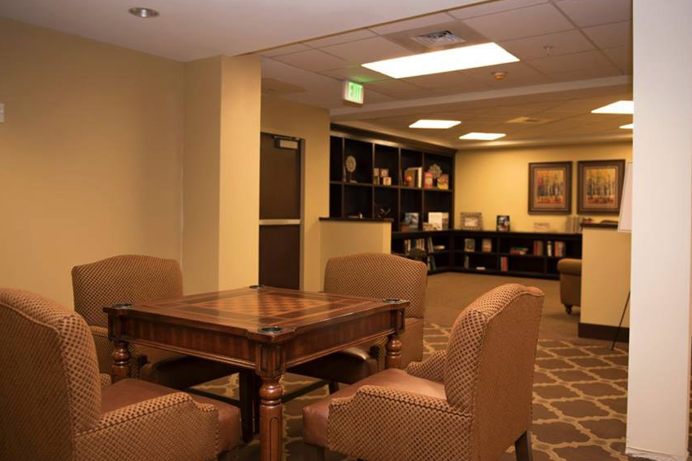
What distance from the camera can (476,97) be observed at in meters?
6.84

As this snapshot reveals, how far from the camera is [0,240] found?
4.18 m

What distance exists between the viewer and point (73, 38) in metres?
4.57

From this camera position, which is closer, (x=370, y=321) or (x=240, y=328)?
(x=240, y=328)

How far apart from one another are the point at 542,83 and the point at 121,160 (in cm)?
453

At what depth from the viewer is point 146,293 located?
337 cm

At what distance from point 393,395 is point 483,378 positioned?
0.32 m

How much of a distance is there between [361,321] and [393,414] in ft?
2.06

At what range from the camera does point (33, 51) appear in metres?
4.32

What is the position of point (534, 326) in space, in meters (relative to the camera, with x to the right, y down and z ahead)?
(0.74, 0.38, 2.26)

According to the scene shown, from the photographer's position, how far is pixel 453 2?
148 inches

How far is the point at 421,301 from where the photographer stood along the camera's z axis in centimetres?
341

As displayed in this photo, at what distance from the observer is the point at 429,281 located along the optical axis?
10.1 metres

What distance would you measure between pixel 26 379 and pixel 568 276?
21.2ft

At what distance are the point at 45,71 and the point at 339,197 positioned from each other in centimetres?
517

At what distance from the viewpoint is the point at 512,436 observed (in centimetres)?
218

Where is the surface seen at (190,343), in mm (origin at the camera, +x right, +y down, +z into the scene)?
(-633, 462, 2337)

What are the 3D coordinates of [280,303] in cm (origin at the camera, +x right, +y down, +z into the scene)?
(-32, 35, 274)

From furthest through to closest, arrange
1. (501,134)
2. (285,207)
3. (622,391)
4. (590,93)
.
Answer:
(501,134), (285,207), (590,93), (622,391)

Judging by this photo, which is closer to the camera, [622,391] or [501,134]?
[622,391]

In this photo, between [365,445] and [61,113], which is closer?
[365,445]

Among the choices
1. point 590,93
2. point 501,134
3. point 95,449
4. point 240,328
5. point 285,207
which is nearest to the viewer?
point 95,449

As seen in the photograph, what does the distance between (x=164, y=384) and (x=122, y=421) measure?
42.8 inches
